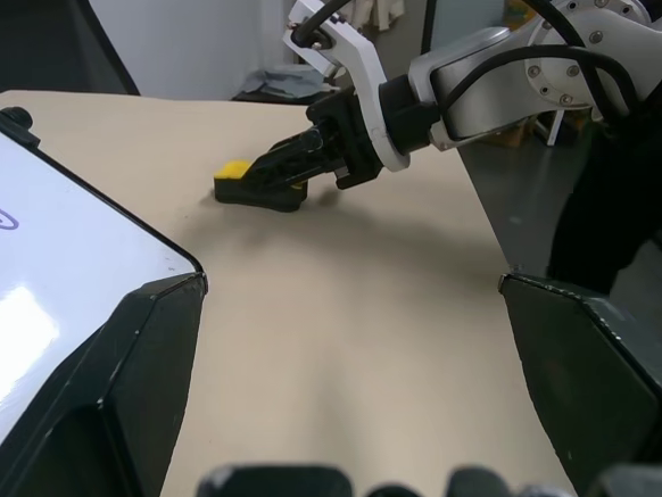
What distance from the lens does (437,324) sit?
23.9 centimetres

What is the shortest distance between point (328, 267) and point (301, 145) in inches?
3.42

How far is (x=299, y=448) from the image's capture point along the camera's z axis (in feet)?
0.580

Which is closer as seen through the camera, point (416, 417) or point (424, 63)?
point (416, 417)

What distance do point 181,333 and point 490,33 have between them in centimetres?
25.0

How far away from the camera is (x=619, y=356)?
6.4cm

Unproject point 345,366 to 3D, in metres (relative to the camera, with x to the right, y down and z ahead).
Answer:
(0.007, 0.057, 0.213)

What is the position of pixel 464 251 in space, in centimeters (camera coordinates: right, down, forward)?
(8.9, 0.3, 30.1)

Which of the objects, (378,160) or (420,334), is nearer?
(420,334)

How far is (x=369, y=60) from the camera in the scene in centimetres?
26.1

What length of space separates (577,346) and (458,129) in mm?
220

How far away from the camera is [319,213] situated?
33.8 cm

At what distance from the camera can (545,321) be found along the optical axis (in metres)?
0.083

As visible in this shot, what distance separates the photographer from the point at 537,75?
0.786 ft

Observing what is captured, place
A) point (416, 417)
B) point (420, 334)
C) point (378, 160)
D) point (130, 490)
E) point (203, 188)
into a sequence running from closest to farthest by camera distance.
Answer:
point (130, 490) < point (416, 417) < point (420, 334) < point (378, 160) < point (203, 188)

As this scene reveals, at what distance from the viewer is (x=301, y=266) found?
0.279m

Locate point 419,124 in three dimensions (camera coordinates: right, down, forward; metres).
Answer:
(0.052, -0.074, 0.268)

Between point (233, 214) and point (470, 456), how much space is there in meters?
0.229

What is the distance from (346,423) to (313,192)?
21.7 centimetres

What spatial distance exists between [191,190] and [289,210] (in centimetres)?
9.0

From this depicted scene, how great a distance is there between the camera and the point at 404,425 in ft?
0.614

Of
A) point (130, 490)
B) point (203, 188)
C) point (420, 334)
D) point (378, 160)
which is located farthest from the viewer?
point (203, 188)

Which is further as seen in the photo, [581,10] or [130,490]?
[581,10]
